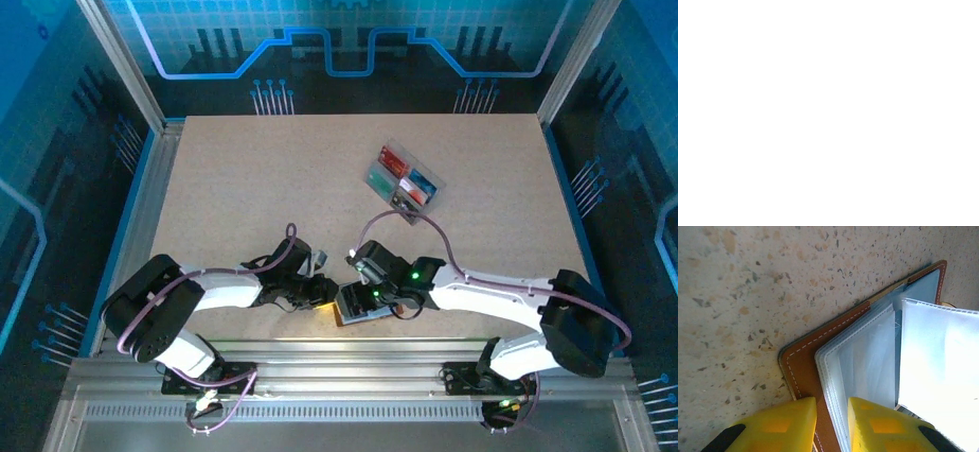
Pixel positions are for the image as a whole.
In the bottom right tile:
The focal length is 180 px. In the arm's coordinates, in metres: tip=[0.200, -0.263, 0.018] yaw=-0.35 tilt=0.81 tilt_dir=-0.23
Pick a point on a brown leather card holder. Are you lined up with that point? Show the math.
Brown leather card holder: pixel (801, 362)
Going straight down, the gripper lands at: (831, 405)
Gap right in the image: about -0.011 m
Gap up in the image: about 0.027 m
Image right, in the arm's axes = (cos(yaw), sin(yaw)) = (cos(-0.35), sin(-0.35)) = (0.939, -0.343)
Image up, in the arm's axes = (-sin(yaw), cos(yaw)) = (0.343, 0.939)
Move = gap right * image right + gap up * image up = -0.011 * (0.939, -0.343) + 0.027 * (0.343, 0.939) = (-0.001, 0.029) m
Goal = tip + move = (0.200, -0.263) + (-0.001, 0.029) = (0.199, -0.234) m
Length of the move = sqrt((-0.001)^2 + 0.029^2) = 0.029 m
Lined up (within 0.02 m)? 0.029 >= 0.02, so no
